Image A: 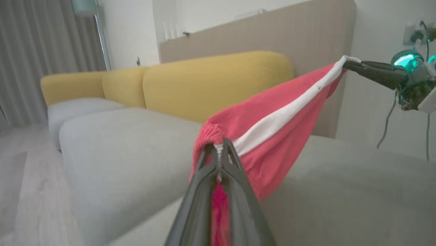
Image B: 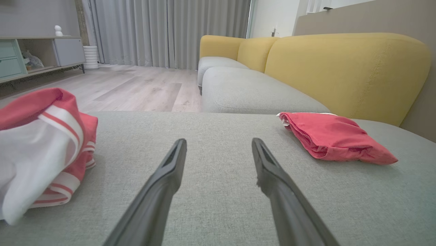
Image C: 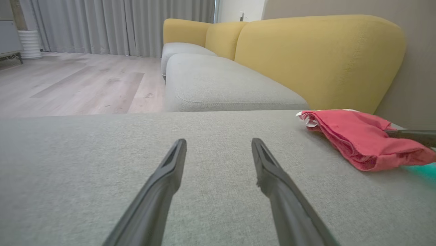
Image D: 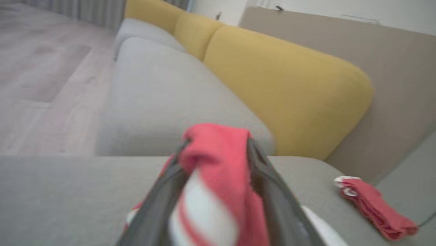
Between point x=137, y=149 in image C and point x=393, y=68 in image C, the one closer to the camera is point x=137, y=149 in image C.
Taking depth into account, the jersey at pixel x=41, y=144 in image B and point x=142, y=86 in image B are 2.075 meters apart.
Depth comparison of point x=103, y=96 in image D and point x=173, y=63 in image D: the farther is point x=103, y=96 in image D.
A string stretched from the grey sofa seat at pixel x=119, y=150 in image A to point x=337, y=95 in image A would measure 0.992 meters.
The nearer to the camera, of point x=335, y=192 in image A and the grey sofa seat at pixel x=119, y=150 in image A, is point x=335, y=192 in image A.
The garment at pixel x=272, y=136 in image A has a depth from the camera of 0.157 meters.
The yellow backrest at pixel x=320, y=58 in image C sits 0.682 meters from the camera.
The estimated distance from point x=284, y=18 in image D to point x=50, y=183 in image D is 1.427 meters.
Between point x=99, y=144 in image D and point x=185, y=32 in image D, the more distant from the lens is point x=185, y=32 in image D.
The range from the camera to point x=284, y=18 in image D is 1.133 meters.
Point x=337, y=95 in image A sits 0.815 meters from the camera.
